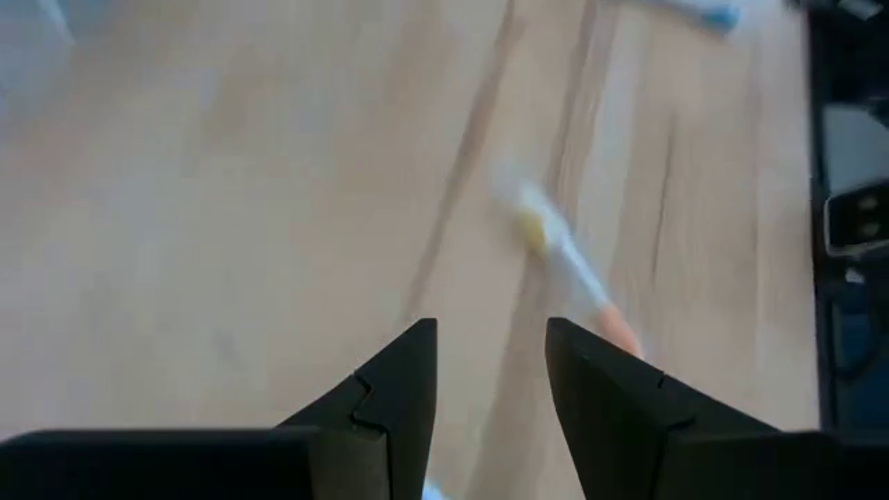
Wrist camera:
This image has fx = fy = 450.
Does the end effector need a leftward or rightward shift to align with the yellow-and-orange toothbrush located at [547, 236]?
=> Right
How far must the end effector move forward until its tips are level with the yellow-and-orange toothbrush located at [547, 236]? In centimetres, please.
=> 12.2 centimetres
